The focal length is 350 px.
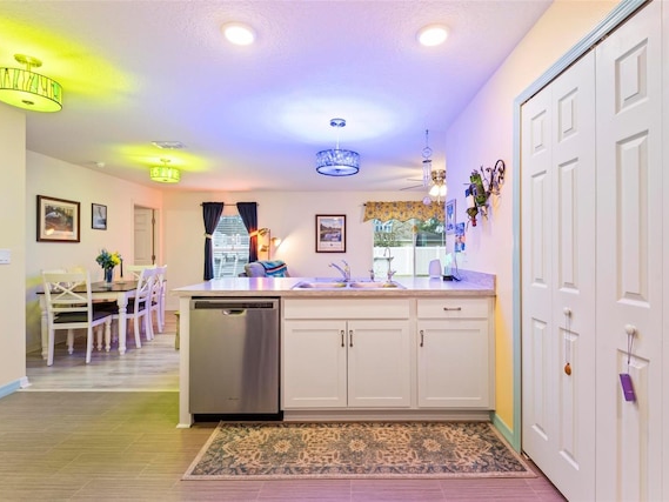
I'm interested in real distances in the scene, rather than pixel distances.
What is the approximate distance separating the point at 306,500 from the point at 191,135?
3342 mm

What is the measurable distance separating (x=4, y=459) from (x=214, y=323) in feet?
4.28

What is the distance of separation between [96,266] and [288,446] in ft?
15.3

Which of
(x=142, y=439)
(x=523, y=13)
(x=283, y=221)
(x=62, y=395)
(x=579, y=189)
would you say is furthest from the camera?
(x=283, y=221)

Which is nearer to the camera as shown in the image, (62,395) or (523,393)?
(523,393)

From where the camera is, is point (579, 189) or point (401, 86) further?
point (401, 86)

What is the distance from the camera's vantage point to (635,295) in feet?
3.88

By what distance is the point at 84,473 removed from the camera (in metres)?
1.91

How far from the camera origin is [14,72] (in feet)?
7.18

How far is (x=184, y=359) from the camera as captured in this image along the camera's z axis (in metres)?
2.41

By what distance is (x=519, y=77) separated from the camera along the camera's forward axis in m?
2.00

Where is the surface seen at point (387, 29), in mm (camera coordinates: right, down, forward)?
(284, -1178, 1869)

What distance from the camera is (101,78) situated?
244 cm

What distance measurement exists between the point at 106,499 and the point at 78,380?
206cm

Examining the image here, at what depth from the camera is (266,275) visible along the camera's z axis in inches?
228

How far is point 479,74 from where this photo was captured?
2335 mm

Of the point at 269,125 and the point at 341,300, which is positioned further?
the point at 269,125

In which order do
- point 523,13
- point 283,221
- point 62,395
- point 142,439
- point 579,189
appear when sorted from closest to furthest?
1. point 579,189
2. point 523,13
3. point 142,439
4. point 62,395
5. point 283,221

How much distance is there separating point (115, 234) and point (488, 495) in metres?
6.05

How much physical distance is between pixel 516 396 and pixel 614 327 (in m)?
0.91

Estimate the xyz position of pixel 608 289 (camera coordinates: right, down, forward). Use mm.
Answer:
(1038, 147, 1300)

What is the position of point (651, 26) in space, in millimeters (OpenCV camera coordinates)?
(1024, -724, 1102)

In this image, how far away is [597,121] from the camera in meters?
1.35
